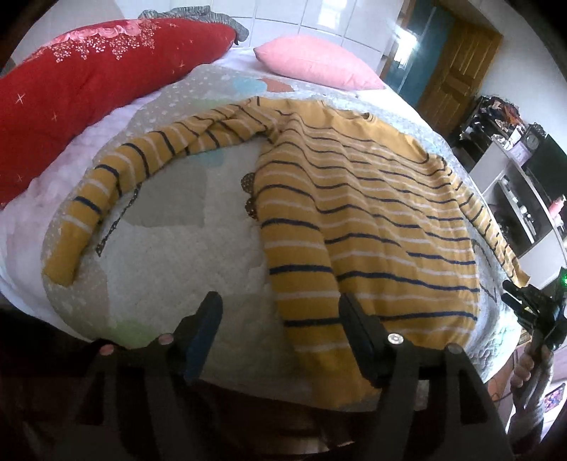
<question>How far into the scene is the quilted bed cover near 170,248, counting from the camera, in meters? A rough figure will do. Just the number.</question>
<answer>0.17</answer>
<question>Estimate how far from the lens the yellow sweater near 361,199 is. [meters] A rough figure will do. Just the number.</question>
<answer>0.25</answer>
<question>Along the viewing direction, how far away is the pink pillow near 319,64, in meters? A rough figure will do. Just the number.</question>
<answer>0.48</answer>
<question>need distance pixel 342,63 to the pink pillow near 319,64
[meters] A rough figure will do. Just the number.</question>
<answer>0.07</answer>
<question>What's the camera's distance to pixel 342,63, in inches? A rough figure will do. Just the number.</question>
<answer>19</answer>
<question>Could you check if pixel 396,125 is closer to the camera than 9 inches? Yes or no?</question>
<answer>No.</answer>
